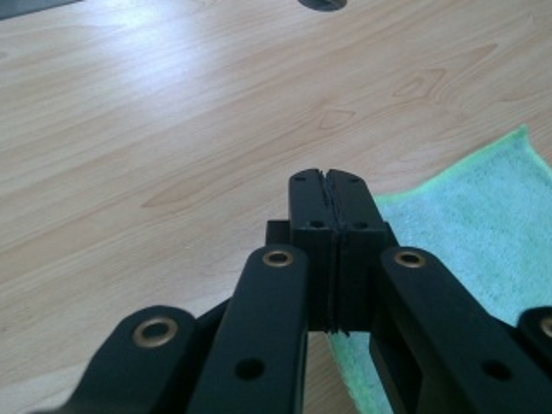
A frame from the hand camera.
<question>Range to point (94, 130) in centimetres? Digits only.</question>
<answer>24.6</answer>
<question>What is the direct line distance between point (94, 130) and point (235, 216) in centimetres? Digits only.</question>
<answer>11.2</answer>
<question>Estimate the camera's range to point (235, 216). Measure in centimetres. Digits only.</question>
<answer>21.9</answer>
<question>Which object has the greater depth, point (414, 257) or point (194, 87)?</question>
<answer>point (194, 87)</answer>
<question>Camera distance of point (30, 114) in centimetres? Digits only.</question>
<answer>25.0</answer>
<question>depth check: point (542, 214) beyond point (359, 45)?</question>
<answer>Nope.</answer>
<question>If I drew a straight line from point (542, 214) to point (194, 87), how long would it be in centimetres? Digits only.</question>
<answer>25.0</answer>
